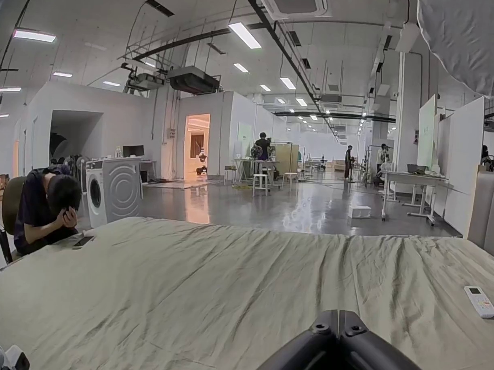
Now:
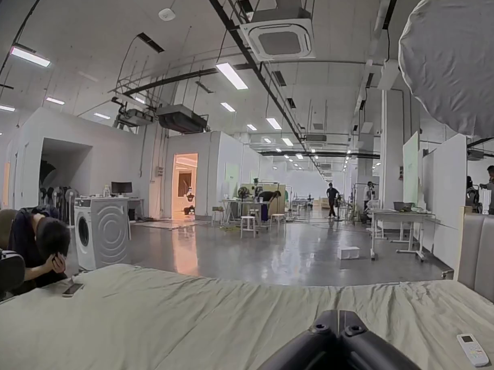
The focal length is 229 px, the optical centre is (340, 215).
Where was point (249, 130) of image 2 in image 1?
[262, 91]
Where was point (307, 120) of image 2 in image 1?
[323, 81]
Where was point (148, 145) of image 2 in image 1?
[159, 108]
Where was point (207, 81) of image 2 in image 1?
[219, 42]
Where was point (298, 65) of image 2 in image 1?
[314, 25]
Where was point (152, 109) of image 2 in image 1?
[162, 72]
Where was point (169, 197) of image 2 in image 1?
[182, 158]
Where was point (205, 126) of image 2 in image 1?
[218, 86]
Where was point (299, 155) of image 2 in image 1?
[313, 116]
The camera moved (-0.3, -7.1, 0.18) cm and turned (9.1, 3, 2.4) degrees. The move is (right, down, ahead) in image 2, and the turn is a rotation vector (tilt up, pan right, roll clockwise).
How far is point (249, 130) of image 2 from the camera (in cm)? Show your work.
Match in image 1: (262, 91)
Lens distortion: too large to triangulate
Estimated depth: about 756.6 cm
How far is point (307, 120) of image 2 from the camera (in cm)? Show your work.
Match in image 1: (323, 81)
Lens distortion: too large to triangulate
Estimated depth: about 787.8 cm
